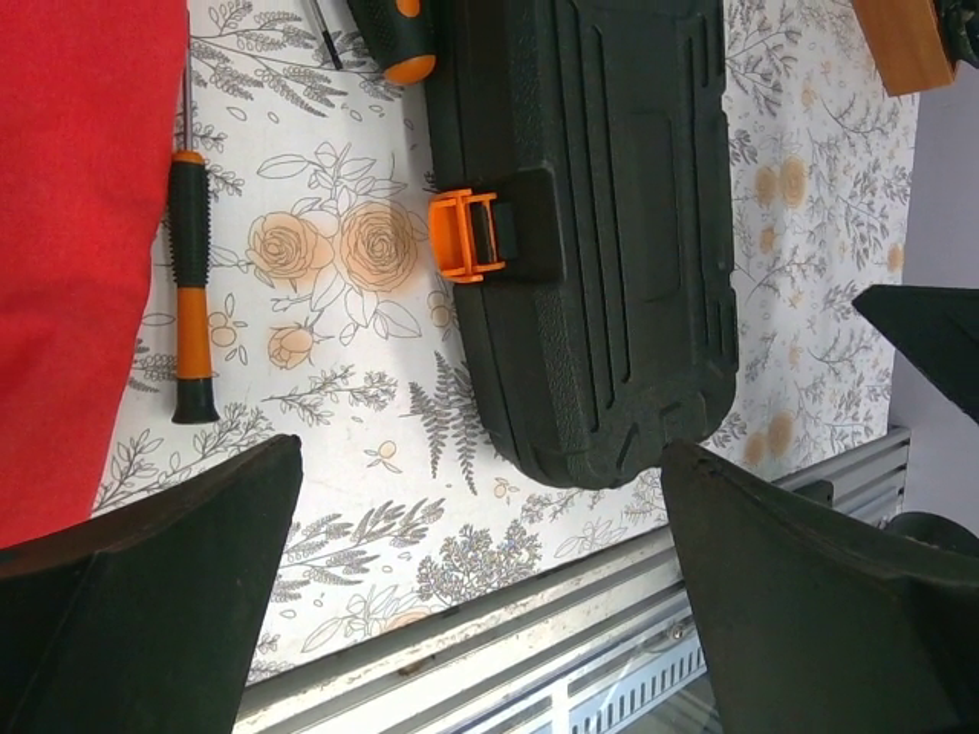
> Project the centers of the orange-and-black screwdriver at (188, 202) and the thicker screwdriver handle at (395, 26) onto the image's horizontal axis. Which end of the resulting interval, left or right, comes from the orange-and-black screwdriver at (188, 202)?
a) left b) right
a
> If this photo were mirrored horizontally, would the orange-and-black screwdriver at (188, 202) appear to the right or left of the thicker screwdriver handle at (395, 26)?
a) right b) left
a
